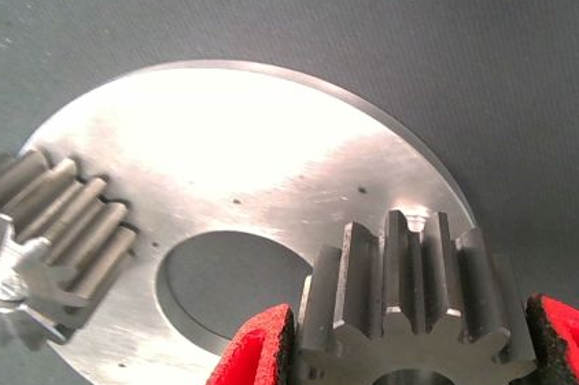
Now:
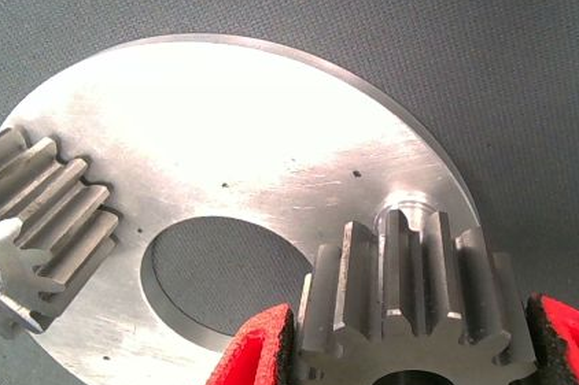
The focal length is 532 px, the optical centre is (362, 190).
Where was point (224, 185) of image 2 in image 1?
[235, 202]
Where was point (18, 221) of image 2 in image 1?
[44, 239]
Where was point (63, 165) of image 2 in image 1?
[83, 184]
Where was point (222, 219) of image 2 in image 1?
[234, 234]
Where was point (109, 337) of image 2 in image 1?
[124, 346]
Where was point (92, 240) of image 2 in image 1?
[111, 255]
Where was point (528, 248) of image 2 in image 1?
[525, 258]
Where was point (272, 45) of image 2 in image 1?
[281, 71]
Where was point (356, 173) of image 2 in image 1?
[360, 189]
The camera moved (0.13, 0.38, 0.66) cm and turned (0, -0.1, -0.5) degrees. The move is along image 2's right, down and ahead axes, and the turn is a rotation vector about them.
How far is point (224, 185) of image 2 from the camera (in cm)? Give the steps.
Match in image 1: (235, 202)
Lens distortion: small
With the camera's turn undone = (235, 202) rotated by (0, 0.1, 0.5) degrees = (236, 201)
Parallax in y = 201 − 185 = 16 px
Pixels from centre = 201 − 190 = 11 px
Depth = (focal length × move down − pixels from centre × move ahead) / parallax = (532 × 0.38 − 11 × 0.66) / 16 = (202.16 − 7.26) / 16 = 194.9 / 16 = 12.2 cm
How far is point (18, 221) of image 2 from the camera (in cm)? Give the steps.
Match in image 1: (44, 239)
Lens distortion: small
With the camera's turn undone = (44, 239) rotated by (0, 0.1, 0.5) degrees = (45, 236)
Parallax in x = 45 − 18 = 27 px
Pixels from centre = 45 − 362 = -317 px
Depth = (focal length × move right − pixels from centre × move ahead) / parallax = (532 × 0.13 − (-317) × 0.66) / 27 = (69.16 − (-209.22)) / 27 = 278.38 / 27 = 10.3 cm
